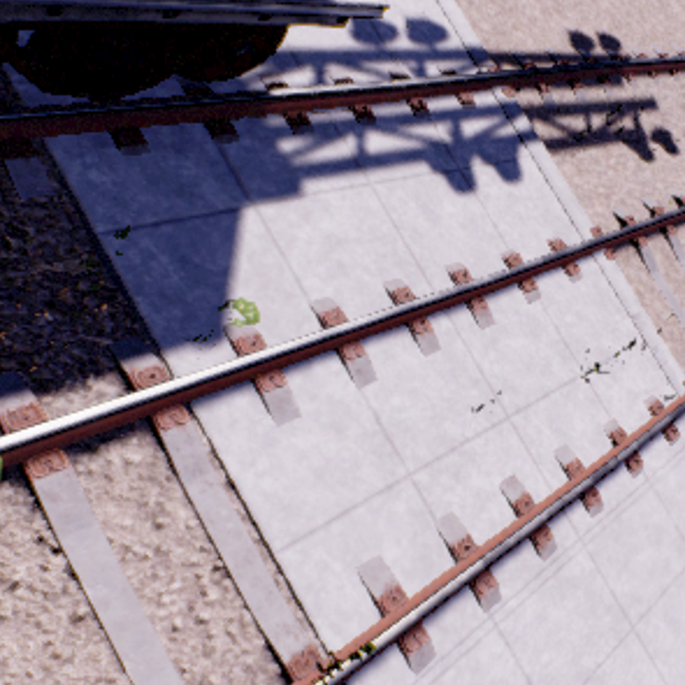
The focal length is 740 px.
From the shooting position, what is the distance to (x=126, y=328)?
5.43 metres

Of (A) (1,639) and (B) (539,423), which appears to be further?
(B) (539,423)

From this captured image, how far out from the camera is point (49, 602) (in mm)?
4494

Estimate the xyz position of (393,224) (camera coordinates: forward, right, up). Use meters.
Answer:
(6.93, 0.51, 1.08)

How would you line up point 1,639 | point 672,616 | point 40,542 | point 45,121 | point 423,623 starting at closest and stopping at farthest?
point 1,639 < point 40,542 < point 423,623 < point 45,121 < point 672,616

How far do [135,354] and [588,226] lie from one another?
17.7 feet

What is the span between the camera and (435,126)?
7861 mm

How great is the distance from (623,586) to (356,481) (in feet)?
8.93

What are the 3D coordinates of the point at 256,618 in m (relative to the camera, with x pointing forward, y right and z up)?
(4.84, -0.50, -1.74)

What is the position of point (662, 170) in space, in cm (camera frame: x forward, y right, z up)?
(1007, 461, 249)

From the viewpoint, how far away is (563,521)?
6.25m

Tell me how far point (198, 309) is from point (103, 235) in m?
0.78

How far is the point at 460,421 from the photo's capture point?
20.5 feet

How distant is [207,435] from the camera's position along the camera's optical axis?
5.25 m

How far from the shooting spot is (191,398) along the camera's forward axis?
526cm

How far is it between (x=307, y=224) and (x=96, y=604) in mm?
3325

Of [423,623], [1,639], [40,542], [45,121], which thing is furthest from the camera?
[45,121]

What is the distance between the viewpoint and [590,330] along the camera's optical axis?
7581mm

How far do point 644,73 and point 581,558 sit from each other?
8352mm

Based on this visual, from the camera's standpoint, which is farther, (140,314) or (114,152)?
(114,152)

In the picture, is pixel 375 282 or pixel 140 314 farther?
pixel 375 282

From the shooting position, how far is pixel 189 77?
6.24 m

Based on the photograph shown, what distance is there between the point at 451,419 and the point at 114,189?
3058 millimetres
